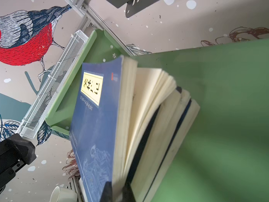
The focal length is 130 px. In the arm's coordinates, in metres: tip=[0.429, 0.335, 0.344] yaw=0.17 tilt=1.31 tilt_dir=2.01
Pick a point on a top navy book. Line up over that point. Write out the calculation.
Top navy book: at (94, 130)
Going straight down, the gripper lands at: (146, 196)
Error right in the image ≈ -0.024 m
Error up in the image ≈ 0.055 m
Image right, in the arm's axes = (cos(yaw), sin(yaw)) = (cos(0.17), sin(0.17)) = (0.986, 0.169)
Image up, in the arm's axes = (-sin(yaw), cos(yaw)) = (-0.169, 0.986)
Move = error right · image right + error up · image up = -0.024 · (0.986, 0.169) + 0.055 · (-0.169, 0.986) = (-0.033, 0.050) m
Goal = tip + move = (0.429, 0.335) + (-0.033, 0.050) = (0.396, 0.385) m
Distance to move = √((-0.033)² + 0.050²) = 0.060 m
Lined up already (within 0.02 m)? 0.060 ≥ 0.02, so no
